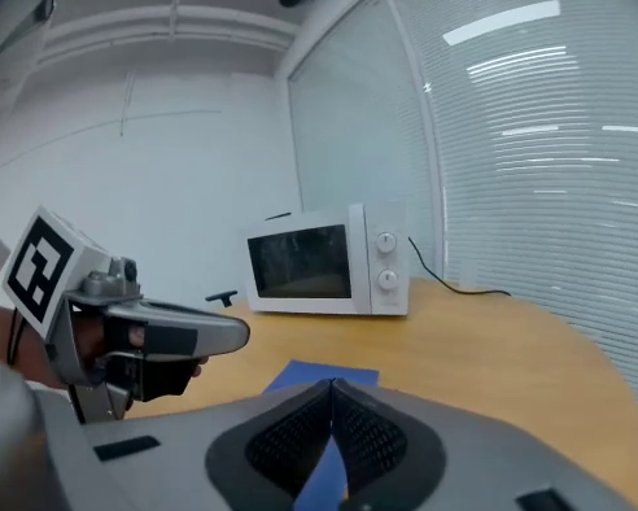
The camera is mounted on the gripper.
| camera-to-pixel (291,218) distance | 18.0 inches. |
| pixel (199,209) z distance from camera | 56.5 inches. |
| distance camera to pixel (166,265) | 51.5 inches. |
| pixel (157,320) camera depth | 4.1 inches. |
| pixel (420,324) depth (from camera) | 14.3 inches. |
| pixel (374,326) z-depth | 15.4 inches. |
